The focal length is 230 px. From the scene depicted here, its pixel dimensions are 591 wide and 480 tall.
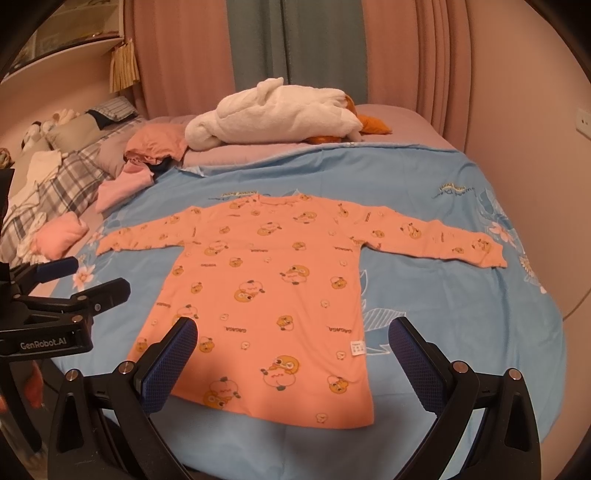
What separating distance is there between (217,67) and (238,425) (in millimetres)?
1635

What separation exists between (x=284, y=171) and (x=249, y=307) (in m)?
0.428

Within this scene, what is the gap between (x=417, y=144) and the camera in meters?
0.595

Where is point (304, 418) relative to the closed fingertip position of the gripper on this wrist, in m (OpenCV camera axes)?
(0.009, 0.155, 0.076)

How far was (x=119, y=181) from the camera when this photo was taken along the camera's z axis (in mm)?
640

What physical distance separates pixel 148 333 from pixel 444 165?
32.75 inches

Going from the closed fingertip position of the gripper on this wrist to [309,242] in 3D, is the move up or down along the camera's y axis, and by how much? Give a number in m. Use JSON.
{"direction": "up", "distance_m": 0.052}

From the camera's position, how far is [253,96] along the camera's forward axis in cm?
55.1

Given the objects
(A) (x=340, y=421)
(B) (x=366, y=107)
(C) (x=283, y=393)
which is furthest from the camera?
(B) (x=366, y=107)

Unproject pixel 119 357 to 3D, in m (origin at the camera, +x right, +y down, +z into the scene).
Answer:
(-0.289, 0.175, 0.253)

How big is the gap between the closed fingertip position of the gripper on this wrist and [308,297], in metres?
0.210

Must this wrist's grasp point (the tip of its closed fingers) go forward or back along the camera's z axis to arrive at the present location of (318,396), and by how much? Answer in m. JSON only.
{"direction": "forward", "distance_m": 0.096}

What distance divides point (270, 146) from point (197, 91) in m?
1.019

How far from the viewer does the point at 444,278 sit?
0.330 m

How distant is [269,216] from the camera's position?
49.6 centimetres

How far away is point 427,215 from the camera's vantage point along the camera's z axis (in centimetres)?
45.6

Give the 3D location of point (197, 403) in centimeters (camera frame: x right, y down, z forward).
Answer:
(-12.5, 19.3, 21.6)

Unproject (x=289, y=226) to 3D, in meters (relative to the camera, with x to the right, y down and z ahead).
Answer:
(-0.014, -0.051, 0.463)

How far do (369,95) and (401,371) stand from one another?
1.408 m

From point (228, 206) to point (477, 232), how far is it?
23.98 inches

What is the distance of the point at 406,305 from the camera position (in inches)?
12.10

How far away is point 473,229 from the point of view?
0.403 m

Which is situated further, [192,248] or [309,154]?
[309,154]

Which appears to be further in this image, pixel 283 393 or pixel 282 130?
pixel 282 130

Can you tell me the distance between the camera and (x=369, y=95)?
106.5 centimetres

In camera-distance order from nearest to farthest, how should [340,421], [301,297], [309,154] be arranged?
[340,421] < [301,297] < [309,154]

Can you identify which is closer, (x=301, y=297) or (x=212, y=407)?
(x=212, y=407)
